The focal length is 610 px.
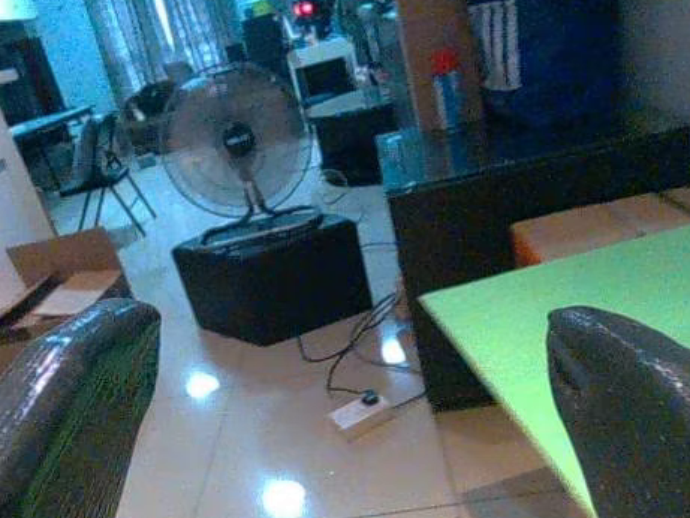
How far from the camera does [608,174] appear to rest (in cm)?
102.6

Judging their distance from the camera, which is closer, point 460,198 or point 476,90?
point 460,198

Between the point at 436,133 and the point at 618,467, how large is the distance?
4.047 feet

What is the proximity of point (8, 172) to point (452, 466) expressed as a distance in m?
1.325

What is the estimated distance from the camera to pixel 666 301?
60.5cm

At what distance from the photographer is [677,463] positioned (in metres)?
0.072

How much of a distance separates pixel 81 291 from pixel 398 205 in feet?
2.760

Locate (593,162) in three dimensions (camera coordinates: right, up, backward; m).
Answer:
(0.399, 0.155, -1.017)

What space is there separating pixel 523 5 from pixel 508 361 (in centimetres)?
81.5

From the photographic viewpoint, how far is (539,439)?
1.524 ft

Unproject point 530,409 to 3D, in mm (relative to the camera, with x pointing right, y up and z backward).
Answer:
(148, -121, -495)

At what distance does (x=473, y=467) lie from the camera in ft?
3.586

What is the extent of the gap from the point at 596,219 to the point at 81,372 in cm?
100.7

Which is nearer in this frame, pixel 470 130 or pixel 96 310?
pixel 96 310

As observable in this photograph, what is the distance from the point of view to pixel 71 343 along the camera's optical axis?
0.248ft

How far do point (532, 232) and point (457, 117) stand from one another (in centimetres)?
39.8

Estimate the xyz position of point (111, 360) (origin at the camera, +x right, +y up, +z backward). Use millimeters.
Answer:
(-31, -13, -79)

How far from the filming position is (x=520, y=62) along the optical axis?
1.165 m

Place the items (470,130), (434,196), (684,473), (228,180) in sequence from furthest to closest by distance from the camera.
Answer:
(228,180), (470,130), (434,196), (684,473)

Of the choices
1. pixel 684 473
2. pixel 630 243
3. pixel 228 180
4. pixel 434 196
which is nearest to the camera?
pixel 684 473

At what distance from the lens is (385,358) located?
4.726ft

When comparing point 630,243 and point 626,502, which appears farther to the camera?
point 630,243

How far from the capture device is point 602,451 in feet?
0.287
